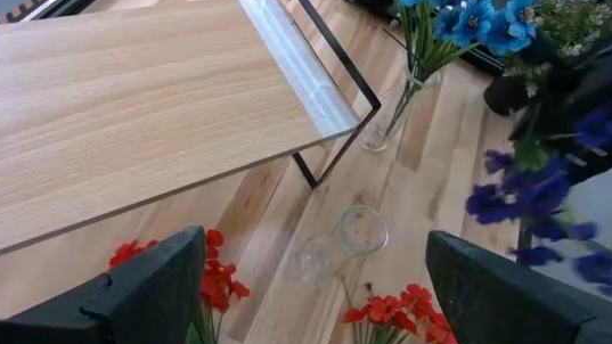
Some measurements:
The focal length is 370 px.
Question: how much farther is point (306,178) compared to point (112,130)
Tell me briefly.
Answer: Close to 20.7 cm.

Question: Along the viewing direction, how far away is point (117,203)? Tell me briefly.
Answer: That's 26.6 cm.

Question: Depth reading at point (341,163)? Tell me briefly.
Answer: Close to 52.6 cm.

